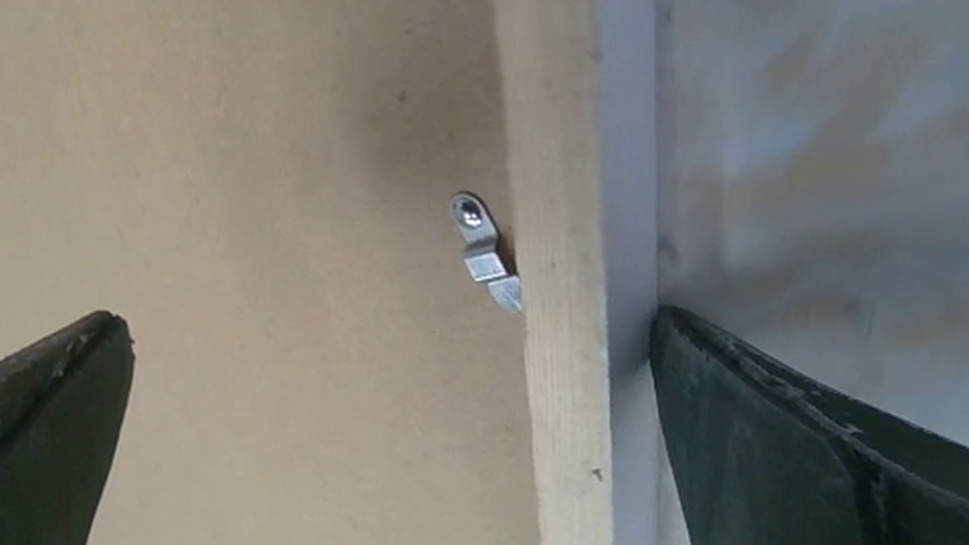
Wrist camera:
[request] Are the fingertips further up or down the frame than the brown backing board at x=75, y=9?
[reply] In the frame, the fingertips appear further down.
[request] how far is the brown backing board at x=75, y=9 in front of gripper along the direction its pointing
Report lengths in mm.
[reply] The remaining forward travel before the fingers are even with the brown backing board at x=75, y=9 is 90 mm.
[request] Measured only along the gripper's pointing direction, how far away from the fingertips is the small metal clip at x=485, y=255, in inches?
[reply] In the pointing direction, the distance still to close between the jaws and the small metal clip at x=485, y=255 is 0.7 in.
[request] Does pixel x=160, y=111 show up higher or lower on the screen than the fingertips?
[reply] Pixel x=160, y=111 is higher in the image.
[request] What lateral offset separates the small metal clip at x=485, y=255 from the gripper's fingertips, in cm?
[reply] The sideways correction needed to align the end effector with the small metal clip at x=485, y=255 is 1.8 cm to the right.
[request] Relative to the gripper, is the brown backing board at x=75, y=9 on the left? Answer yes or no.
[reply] yes
